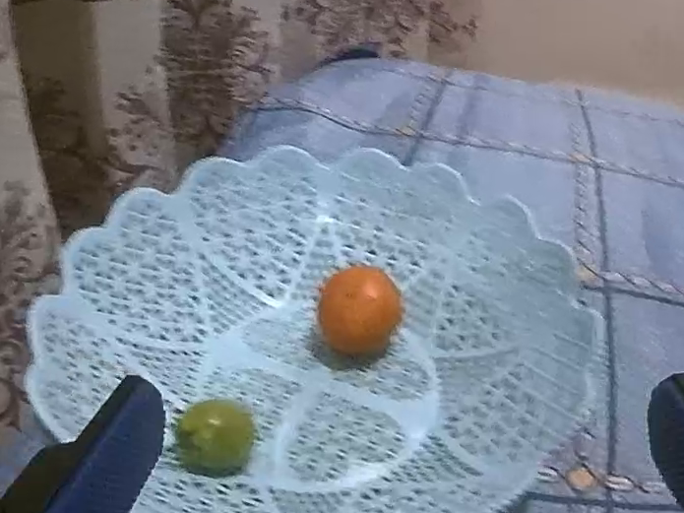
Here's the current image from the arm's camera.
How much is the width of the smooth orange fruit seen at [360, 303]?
Roughly 0.037 meters.
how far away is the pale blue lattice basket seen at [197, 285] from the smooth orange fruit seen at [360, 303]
About 0.084 meters.
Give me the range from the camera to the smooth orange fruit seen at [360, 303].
Depth: 0.257 meters.
